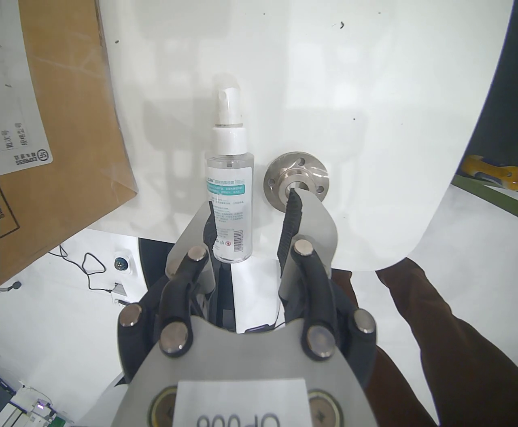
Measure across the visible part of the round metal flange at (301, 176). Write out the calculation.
Real size ≈ 5.6 cm
Opposite edges: (263, 189), (326, 169)
Size in the image = √((326 - 263)² + (189 - 169)²) = 66 px
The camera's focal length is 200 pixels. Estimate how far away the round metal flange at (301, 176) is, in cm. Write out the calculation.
Distance = focal length · real size / size in the image = 200 · 5.6 / 66 = 17.0 cm
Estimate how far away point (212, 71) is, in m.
0.15
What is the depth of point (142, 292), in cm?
67.7
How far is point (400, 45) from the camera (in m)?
0.12
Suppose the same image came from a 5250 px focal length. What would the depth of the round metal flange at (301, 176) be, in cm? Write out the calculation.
Distance = focal length · real size / size in the image = 5250 · 5.6 / 66 = 445.5 cm
